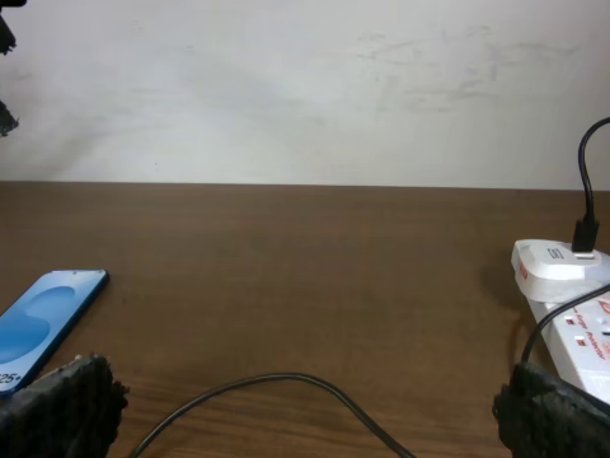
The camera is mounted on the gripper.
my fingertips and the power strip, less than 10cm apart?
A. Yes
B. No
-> B.
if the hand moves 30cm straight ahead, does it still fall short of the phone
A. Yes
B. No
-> B.
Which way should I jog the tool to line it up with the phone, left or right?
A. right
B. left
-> B.
